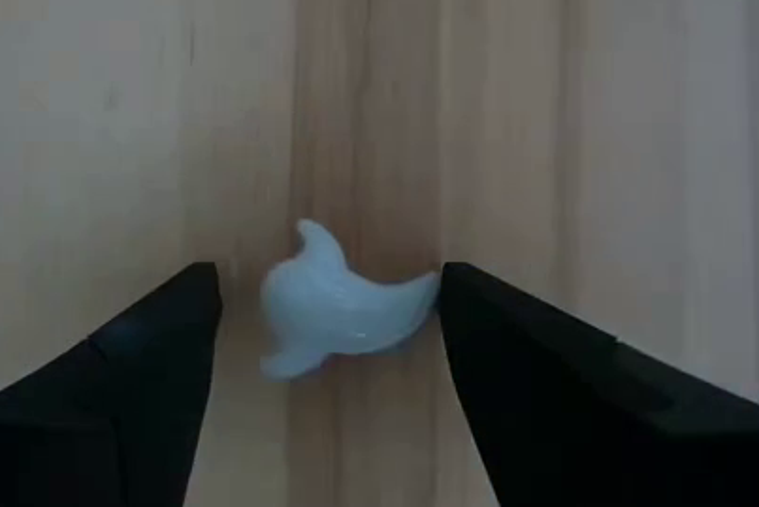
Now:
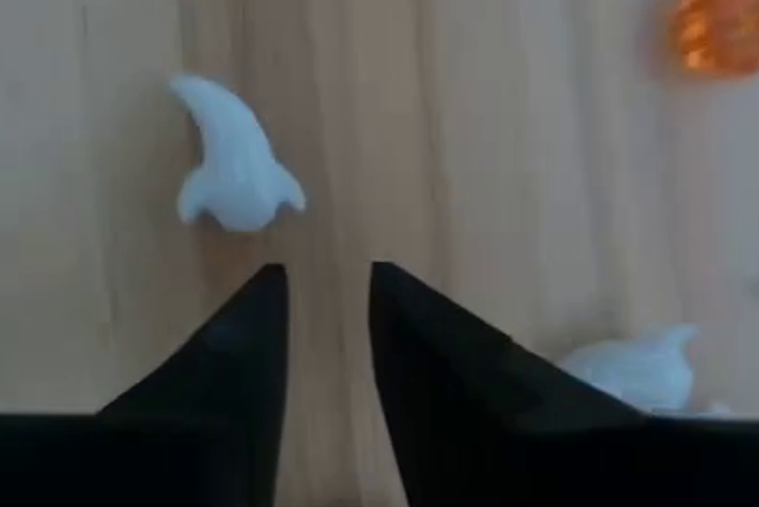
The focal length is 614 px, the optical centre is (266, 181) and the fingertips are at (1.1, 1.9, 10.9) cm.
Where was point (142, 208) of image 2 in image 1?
[231, 238]
